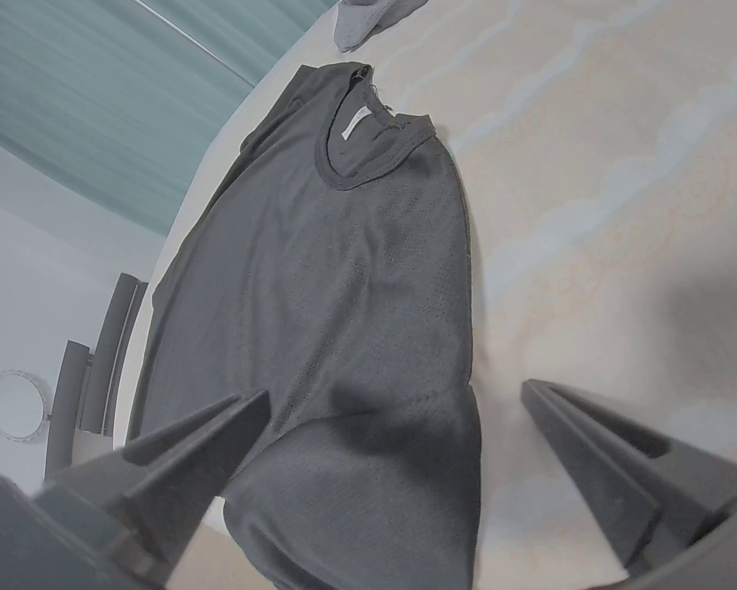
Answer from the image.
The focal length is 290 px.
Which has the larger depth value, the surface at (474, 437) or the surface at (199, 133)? The surface at (199, 133)
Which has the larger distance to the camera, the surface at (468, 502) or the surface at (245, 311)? The surface at (245, 311)
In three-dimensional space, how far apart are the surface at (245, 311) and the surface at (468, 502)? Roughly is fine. ~20 cm
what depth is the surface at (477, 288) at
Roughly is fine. ~10 cm
